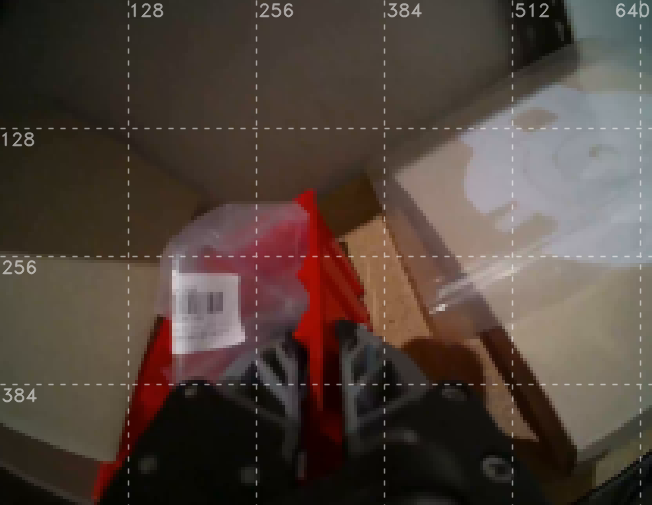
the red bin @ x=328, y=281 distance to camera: 14.3 cm
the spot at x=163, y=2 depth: 21.6 cm
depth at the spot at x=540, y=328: 9.4 cm
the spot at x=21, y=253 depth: 12.7 cm
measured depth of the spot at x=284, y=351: 10.3 cm
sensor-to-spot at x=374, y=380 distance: 8.8 cm
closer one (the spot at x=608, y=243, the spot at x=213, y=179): the spot at x=608, y=243
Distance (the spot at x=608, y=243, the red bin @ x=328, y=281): 11.3 cm
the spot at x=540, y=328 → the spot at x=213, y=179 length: 31.7 cm
